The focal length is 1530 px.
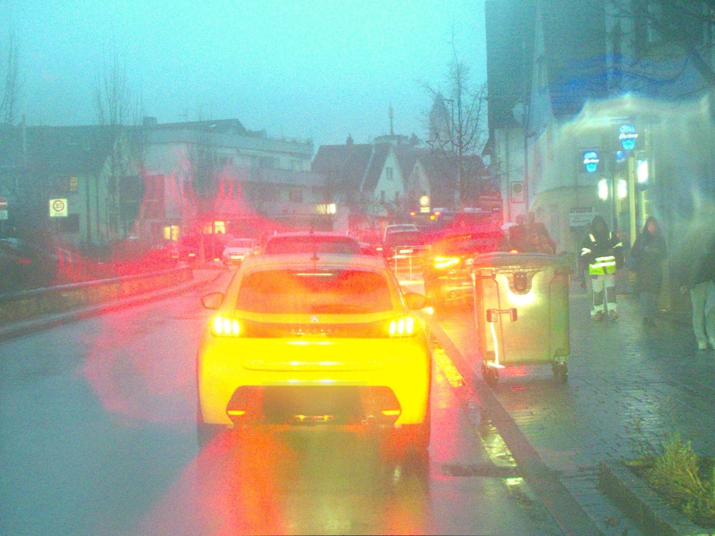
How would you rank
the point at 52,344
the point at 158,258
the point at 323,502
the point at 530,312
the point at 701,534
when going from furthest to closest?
the point at 158,258 > the point at 52,344 > the point at 530,312 > the point at 323,502 > the point at 701,534

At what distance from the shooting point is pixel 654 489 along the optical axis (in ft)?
28.1

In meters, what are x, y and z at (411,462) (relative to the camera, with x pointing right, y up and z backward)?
(0.37, -1.33, -10.52)

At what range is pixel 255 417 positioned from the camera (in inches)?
412

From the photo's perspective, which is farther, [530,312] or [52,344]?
[52,344]

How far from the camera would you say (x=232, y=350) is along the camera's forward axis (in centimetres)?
1060

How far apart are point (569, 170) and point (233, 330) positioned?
38751mm

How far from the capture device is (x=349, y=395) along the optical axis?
1046 centimetres

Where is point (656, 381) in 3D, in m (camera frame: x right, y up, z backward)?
(3.04, -1.15, -15.55)

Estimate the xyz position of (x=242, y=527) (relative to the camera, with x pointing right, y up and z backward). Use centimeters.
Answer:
(-79, -177, -1050)

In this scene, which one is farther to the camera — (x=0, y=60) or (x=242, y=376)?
(x=0, y=60)

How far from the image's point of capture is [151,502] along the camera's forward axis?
29.8 ft

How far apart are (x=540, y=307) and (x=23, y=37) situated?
16999 millimetres

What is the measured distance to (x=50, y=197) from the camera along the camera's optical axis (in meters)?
70.7

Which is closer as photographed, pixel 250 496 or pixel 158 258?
pixel 250 496

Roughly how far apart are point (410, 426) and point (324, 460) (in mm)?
640

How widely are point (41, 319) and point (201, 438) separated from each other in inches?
626

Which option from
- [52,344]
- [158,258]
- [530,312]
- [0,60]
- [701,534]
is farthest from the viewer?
[158,258]

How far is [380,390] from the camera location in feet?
34.3

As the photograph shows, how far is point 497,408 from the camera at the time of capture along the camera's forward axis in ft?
45.3

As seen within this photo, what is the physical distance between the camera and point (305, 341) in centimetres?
1045

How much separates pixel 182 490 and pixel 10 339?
13.3 metres

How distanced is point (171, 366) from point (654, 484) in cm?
352
